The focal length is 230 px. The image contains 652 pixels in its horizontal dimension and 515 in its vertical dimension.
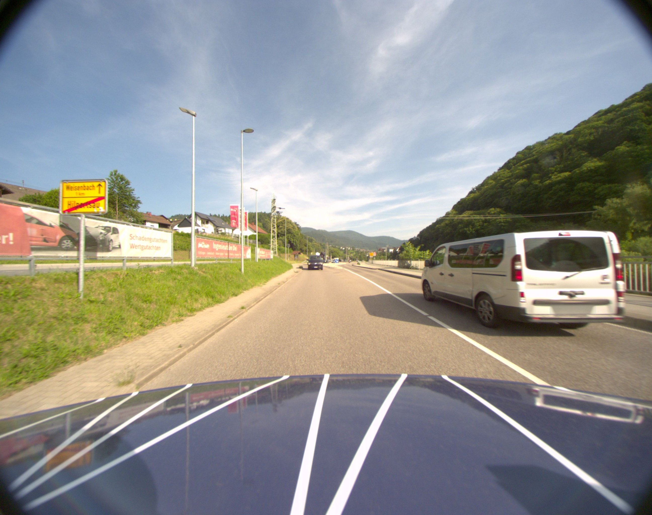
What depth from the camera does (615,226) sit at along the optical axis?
55.3m

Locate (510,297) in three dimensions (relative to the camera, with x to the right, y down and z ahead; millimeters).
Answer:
(3291, 674, 4111)

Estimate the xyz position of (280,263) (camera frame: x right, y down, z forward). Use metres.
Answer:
(-5.41, 0.45, 26.34)

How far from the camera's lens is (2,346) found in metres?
2.99

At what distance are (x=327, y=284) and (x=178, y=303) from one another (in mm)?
9018

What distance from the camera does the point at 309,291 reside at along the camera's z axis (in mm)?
11414

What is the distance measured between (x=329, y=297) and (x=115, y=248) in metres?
6.89

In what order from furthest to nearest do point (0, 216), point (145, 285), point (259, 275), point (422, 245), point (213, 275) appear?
point (422, 245)
point (259, 275)
point (213, 275)
point (145, 285)
point (0, 216)

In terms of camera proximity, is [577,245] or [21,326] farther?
[21,326]

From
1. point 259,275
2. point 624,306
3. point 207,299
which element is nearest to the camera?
point 624,306

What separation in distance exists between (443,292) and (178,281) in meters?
8.26

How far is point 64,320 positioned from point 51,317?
17 cm

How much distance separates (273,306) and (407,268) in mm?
24698

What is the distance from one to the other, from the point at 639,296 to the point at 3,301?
8.78m

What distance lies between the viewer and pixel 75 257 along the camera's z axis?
15.9ft

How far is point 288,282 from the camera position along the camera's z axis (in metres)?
15.3

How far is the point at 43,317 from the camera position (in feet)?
12.1

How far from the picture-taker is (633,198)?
5228cm

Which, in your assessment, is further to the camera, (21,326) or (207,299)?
(207,299)

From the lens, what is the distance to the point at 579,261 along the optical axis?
9.71 feet

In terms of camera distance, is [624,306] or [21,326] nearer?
[624,306]

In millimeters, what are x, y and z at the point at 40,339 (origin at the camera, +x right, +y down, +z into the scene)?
(-4166, 1158, 3325)

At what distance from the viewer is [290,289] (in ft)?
39.7
